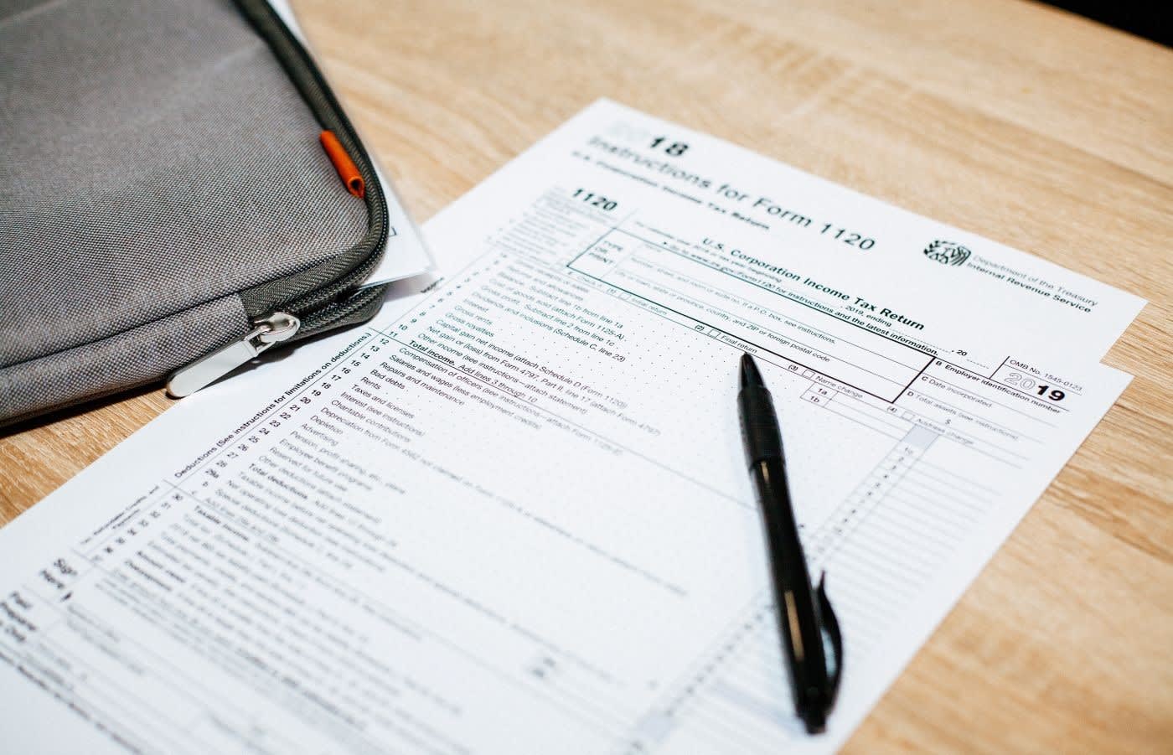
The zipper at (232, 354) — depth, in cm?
Roughly 52.4 cm

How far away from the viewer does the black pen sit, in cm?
Roughly 45.6 cm

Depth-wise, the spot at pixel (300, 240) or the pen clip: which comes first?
The pen clip

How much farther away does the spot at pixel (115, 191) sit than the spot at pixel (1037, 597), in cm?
Roughly 8.4 cm

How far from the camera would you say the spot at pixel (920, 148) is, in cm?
Roughly 62.5 cm

